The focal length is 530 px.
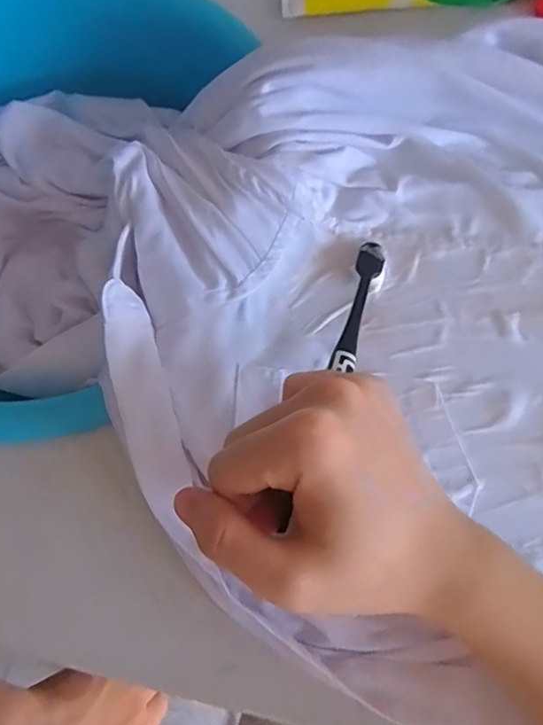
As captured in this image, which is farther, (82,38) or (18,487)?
(82,38)

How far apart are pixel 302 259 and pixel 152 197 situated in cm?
9.5

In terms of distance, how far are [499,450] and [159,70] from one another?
387 mm

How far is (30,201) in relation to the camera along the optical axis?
37.9cm

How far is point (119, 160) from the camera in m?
0.321

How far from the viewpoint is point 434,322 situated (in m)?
0.306

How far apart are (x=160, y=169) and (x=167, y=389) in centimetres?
14.4

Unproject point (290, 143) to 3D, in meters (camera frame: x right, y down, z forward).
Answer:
(0.011, -0.130, 0.316)

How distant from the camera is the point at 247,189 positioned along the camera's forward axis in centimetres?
30.9

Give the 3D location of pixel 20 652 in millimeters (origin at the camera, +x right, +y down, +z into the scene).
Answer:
(-122, 141, 257)

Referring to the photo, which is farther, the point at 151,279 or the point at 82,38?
the point at 82,38

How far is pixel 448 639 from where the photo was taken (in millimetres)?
255

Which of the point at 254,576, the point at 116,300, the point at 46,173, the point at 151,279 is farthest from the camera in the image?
the point at 46,173

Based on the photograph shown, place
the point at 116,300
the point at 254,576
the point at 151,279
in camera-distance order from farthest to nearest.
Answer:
the point at 151,279 > the point at 116,300 > the point at 254,576

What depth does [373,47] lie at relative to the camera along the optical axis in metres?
0.309

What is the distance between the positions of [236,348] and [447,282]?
0.426 ft

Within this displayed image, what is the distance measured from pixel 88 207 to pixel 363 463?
11.09 inches

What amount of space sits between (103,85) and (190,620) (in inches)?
16.19

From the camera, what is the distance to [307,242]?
314 millimetres

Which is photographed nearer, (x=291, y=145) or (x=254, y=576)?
(x=254, y=576)

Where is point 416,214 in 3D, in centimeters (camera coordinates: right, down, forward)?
(8.7, -8.9, 32.4)

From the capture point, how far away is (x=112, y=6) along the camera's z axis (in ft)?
1.291

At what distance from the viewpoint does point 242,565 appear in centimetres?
19.2
